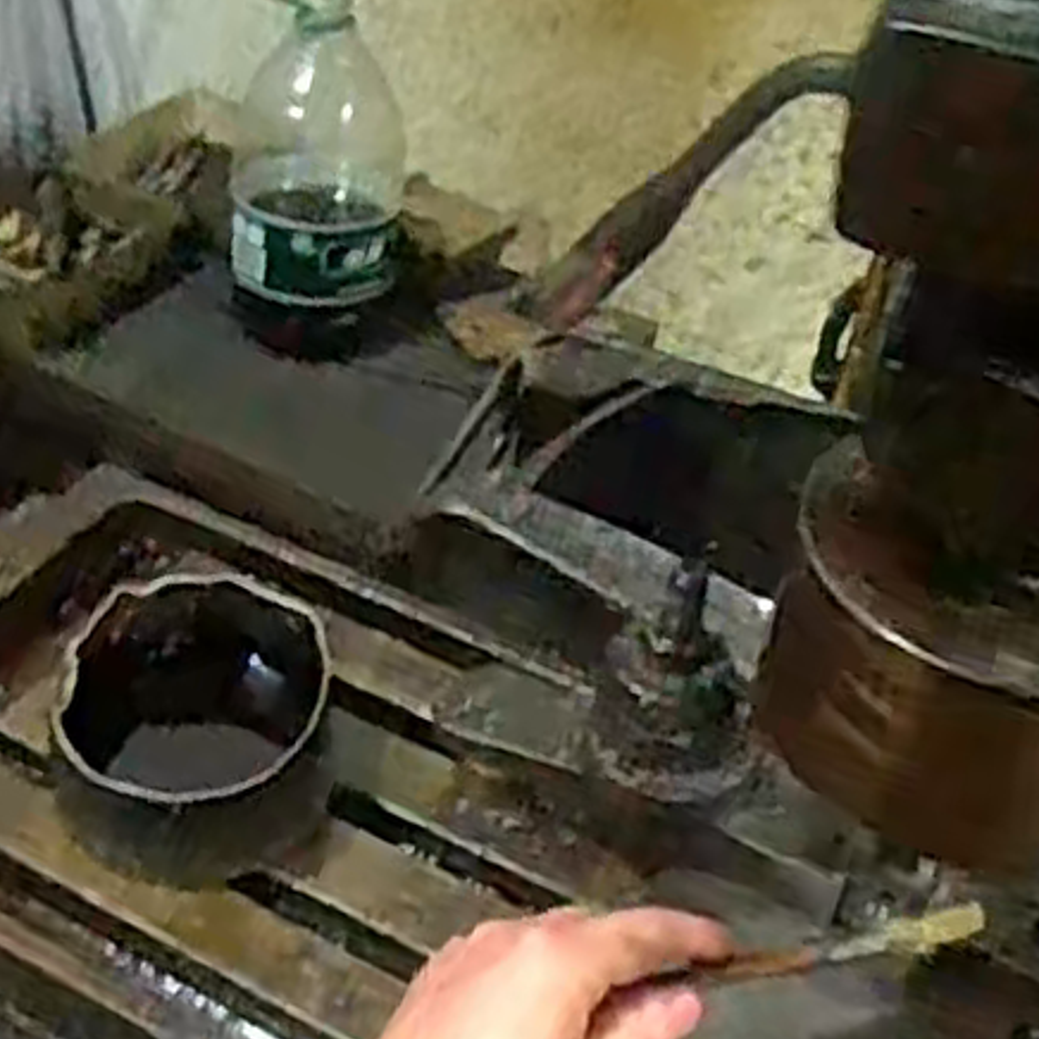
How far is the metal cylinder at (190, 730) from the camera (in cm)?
59.6
